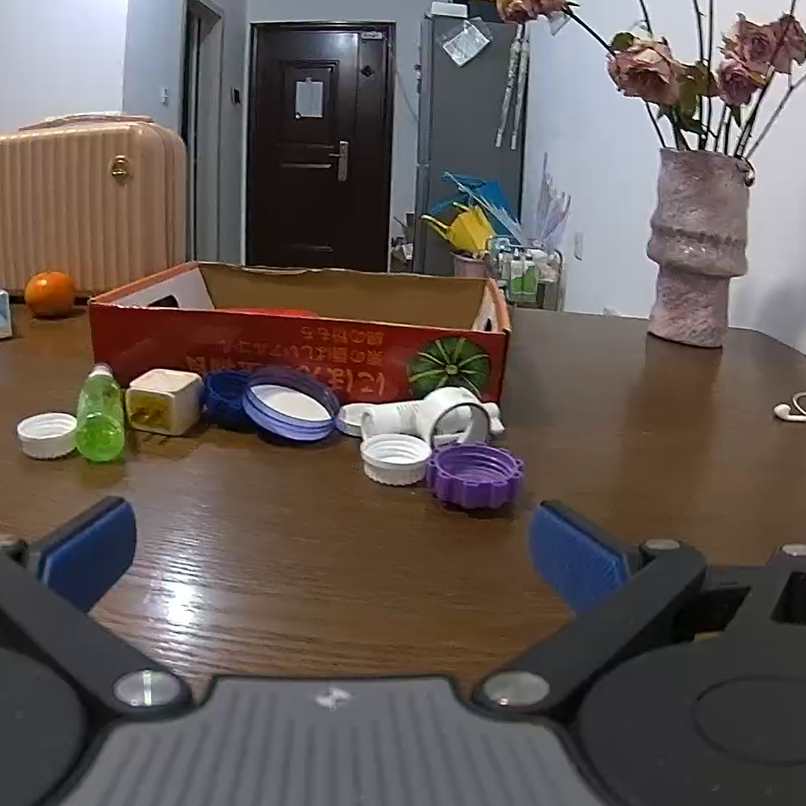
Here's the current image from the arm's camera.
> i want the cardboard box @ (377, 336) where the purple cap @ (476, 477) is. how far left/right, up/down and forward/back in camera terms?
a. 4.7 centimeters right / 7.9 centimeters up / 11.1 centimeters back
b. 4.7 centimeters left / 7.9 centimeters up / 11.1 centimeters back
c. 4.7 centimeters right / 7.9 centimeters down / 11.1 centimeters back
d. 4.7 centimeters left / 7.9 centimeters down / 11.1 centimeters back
c
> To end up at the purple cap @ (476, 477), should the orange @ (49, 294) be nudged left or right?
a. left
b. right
b
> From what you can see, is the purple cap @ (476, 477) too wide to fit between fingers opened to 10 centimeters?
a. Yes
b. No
b
